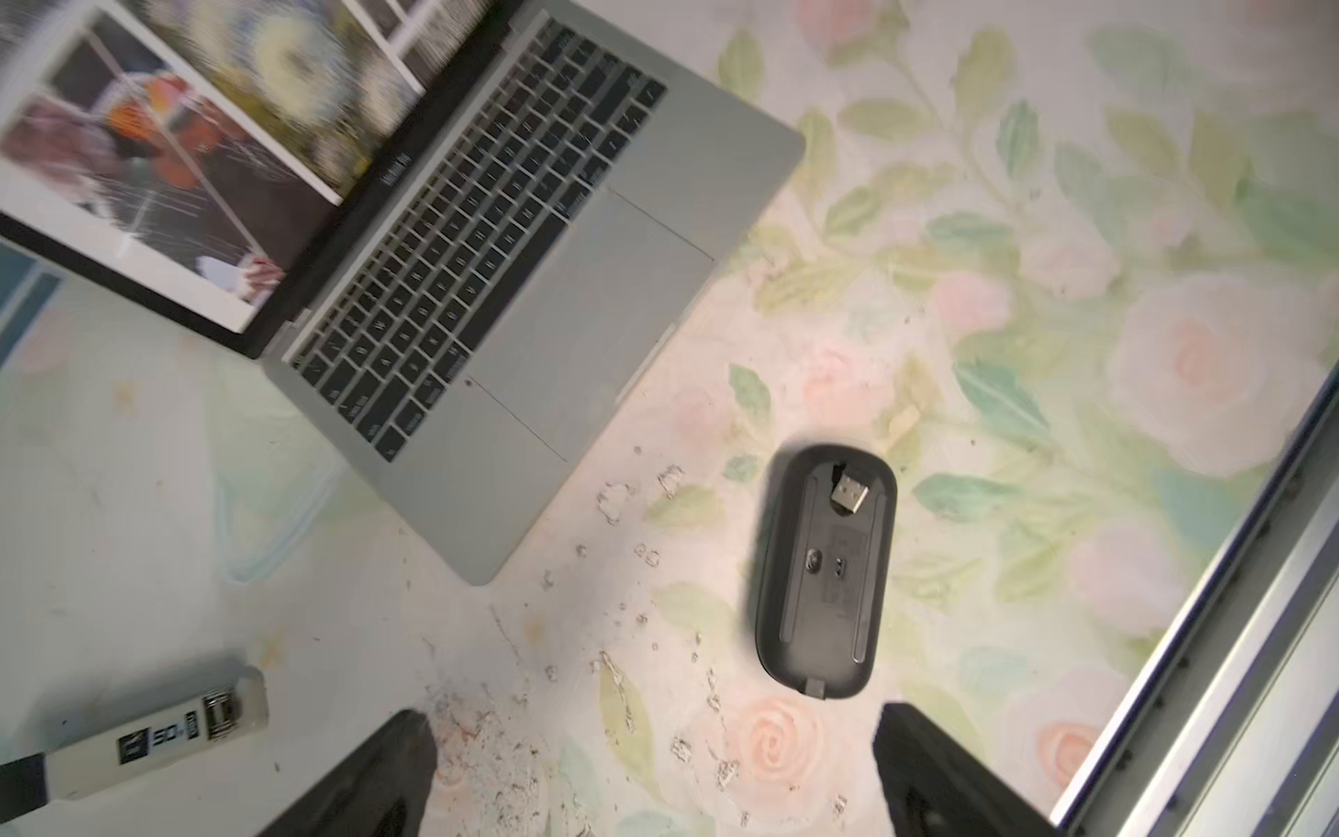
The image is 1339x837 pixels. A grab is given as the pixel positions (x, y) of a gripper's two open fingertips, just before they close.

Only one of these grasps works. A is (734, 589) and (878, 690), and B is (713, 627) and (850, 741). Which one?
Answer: A

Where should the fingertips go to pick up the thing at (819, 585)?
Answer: [[745, 543], [902, 582]]

